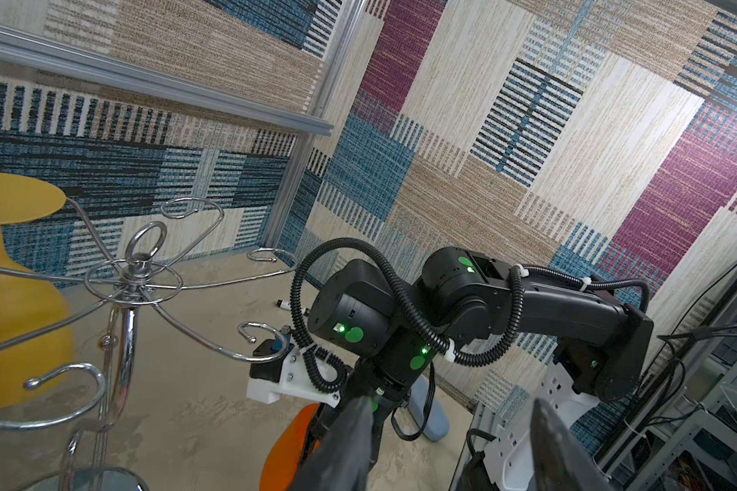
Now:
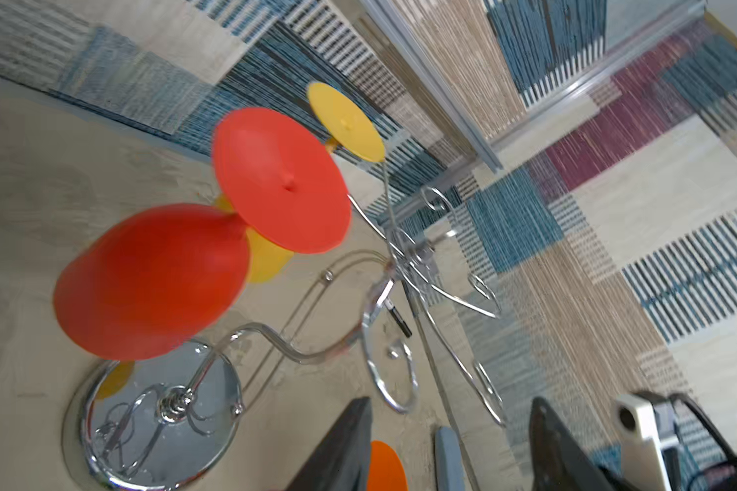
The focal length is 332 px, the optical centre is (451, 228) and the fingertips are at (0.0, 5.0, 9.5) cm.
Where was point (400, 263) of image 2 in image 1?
[126, 291]
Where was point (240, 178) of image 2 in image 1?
out of view
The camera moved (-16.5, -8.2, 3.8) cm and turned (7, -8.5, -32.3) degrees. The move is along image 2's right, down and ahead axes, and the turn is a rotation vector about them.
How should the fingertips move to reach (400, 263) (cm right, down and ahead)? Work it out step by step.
Same point in image 1: (126, 291)
Lens distortion: small
With the camera's turn undone = (126, 291) rotated by (-7, 8.5, 32.3) degrees = (214, 171)
Disparity in x = 214 - 400 = -186 px
Pixels from centre = 214 - 451 = -237 px
Depth = (focal length × move right - pixels from centre × move ahead) / disparity = (332 × (-16.5) - (-237) × 3.8) / (-186) = (-5478 - (-900.6)) / (-186) = -4577.4 / (-186) = 24.6 cm
Right of the camera = (x - centre x) × depth / focal length = (400 - 451) × 24.6 / 332 = -3.8 cm
Down from the camera = (y - centre y) × depth / focal length = (263 - 228) × 24.6 / 332 = 2.6 cm
Offset = (right, down, depth) - fingertips = (-3.8, 2.6, 24.6) - (0.0, 5.0, 9.5) = (-3.8, -2.4, 15.1) cm
Would closing now pinch that exact spot? no
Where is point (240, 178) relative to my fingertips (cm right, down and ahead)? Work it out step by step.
Same point in image 1: out of view, so can't triangulate
Depth by eye ≈ 14.4 cm
Right of the camera ≈ -9.1 cm
Down from the camera ≈ -2.0 cm
Offset = (right, down, depth) - fingertips = (-9.1, -2.0, 14.4) - (0.0, 5.0, 9.5) = (-9.1, -7.0, 4.9) cm
Would closing now pinch that exact spot? no
